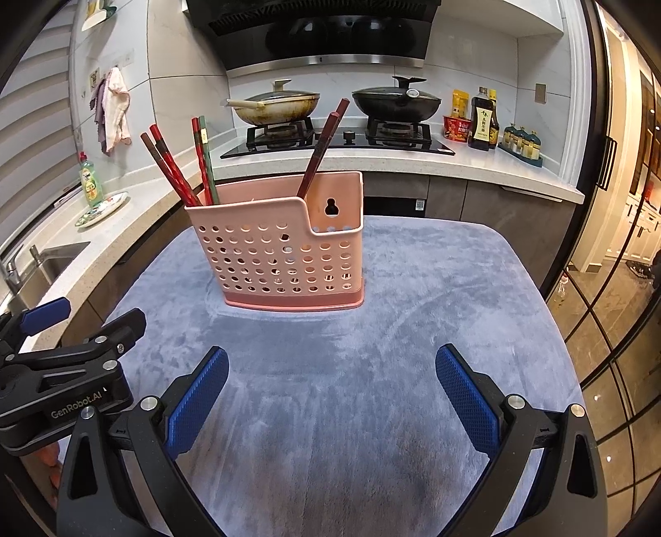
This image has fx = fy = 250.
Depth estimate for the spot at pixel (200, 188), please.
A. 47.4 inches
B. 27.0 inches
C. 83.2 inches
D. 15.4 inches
B. 27.0 inches
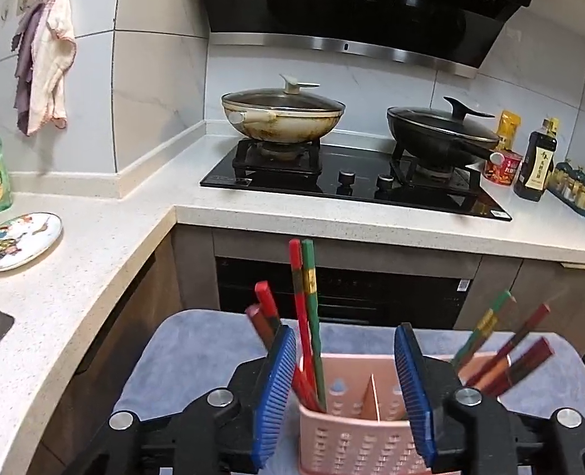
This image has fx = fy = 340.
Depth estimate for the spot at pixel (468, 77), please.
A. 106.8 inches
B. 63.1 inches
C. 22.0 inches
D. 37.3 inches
D. 37.3 inches
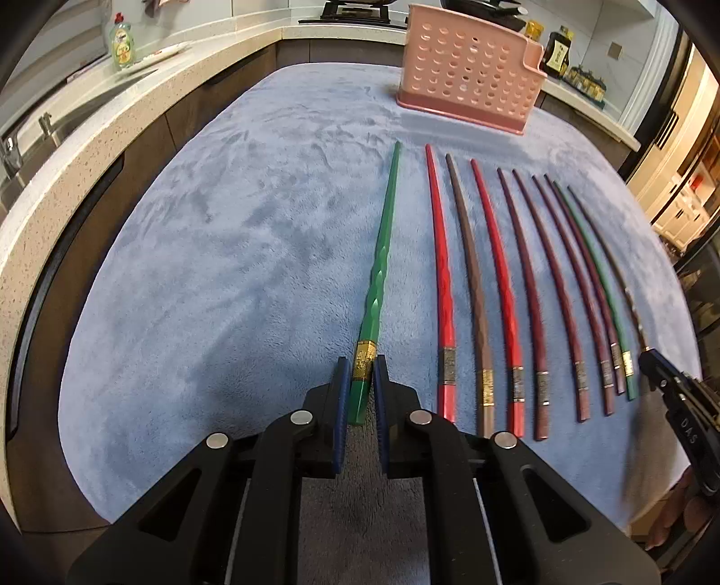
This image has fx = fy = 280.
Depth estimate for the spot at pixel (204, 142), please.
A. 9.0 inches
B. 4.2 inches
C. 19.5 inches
A. 9.0 inches
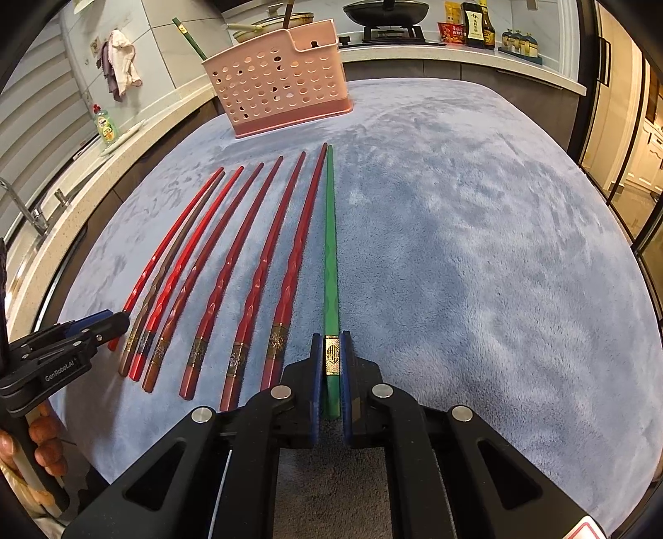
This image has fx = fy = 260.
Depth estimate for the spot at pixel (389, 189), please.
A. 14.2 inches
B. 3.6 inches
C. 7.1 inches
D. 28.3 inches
C. 7.1 inches
